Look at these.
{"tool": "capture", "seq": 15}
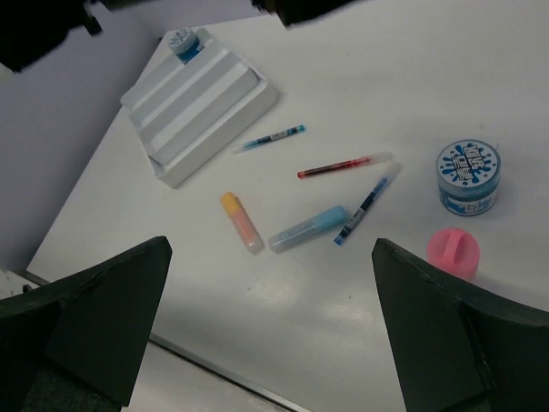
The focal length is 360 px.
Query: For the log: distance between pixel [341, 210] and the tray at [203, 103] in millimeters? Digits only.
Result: 424
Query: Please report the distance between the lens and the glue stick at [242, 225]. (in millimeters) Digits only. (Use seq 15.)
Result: 552
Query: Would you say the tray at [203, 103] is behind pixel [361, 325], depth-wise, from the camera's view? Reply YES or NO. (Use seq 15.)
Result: YES
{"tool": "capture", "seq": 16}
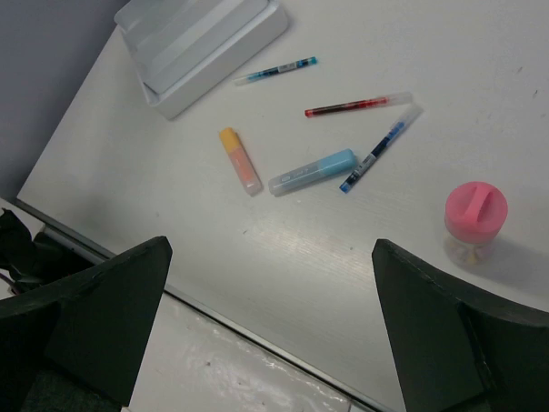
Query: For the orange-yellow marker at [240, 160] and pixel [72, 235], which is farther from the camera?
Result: pixel [72, 235]
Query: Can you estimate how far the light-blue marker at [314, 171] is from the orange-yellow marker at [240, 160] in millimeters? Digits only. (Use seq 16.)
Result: 116
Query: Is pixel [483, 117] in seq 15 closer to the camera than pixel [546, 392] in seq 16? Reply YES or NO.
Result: NO
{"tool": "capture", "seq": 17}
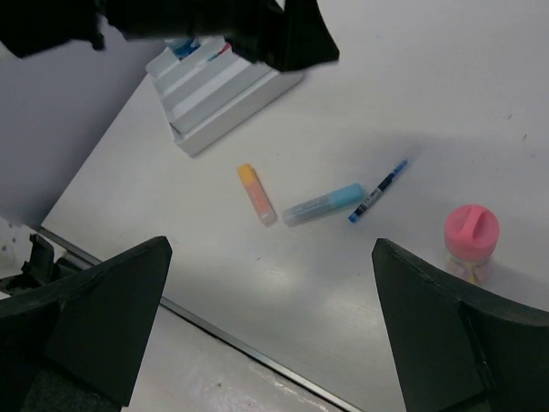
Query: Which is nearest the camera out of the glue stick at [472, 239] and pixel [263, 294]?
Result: glue stick at [472, 239]
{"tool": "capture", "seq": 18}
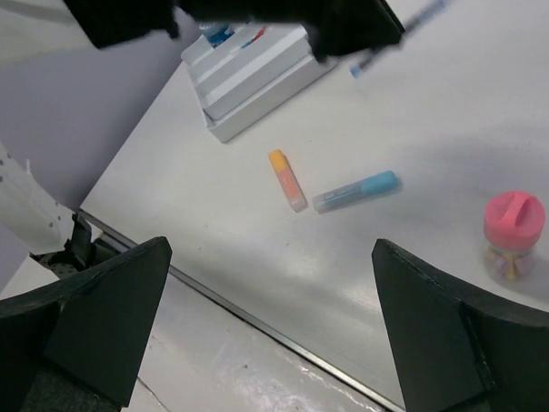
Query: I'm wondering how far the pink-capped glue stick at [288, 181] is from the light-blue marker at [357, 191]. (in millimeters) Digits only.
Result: 116
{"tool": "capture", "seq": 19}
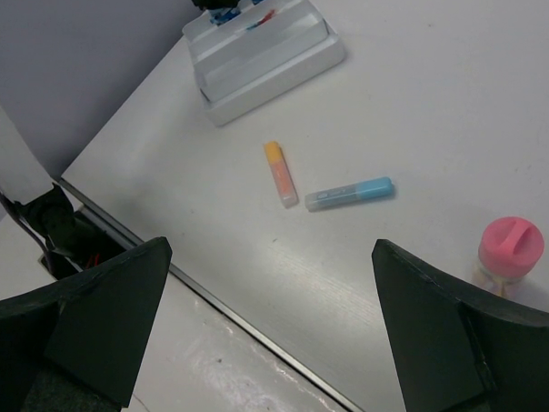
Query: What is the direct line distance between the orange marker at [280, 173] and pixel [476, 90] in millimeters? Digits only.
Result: 299
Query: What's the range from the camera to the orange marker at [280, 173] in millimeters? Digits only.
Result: 536
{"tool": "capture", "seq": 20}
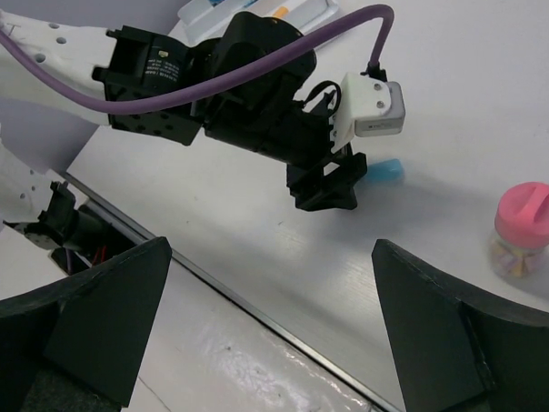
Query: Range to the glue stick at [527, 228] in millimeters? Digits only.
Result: 236
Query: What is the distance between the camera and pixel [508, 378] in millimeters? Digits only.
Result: 59
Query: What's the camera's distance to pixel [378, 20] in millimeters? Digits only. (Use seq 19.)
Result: 627
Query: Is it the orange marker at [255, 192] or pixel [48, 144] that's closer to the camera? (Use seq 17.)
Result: orange marker at [255, 192]
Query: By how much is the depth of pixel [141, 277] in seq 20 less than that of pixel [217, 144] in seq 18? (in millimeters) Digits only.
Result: 563
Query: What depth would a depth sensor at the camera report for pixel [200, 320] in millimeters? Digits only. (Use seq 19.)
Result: 481
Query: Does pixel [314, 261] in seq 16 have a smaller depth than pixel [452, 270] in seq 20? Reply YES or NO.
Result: NO
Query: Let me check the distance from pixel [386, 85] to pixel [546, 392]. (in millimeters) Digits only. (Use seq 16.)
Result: 465
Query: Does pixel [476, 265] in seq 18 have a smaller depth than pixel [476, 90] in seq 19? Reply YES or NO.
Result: YES
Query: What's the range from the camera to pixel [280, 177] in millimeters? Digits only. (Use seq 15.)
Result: 573
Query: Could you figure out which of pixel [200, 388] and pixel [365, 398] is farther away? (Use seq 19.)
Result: pixel [200, 388]
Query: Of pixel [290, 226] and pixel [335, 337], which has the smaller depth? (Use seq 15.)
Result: pixel [335, 337]
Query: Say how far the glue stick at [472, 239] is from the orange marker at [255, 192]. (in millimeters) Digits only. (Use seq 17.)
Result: 336
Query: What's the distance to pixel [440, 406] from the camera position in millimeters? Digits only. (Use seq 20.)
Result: 84
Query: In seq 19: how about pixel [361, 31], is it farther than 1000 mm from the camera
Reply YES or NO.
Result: NO
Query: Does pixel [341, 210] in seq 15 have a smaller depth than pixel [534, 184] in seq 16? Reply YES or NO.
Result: NO
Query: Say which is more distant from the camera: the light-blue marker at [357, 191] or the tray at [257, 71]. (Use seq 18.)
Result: tray
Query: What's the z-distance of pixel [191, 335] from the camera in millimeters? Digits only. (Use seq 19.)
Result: 476
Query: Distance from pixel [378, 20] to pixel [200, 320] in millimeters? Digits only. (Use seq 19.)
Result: 583
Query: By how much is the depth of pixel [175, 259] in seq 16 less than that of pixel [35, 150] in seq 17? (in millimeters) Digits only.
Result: 267
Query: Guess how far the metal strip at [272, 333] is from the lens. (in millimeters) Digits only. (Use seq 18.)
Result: 459
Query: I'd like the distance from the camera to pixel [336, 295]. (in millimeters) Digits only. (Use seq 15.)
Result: 451
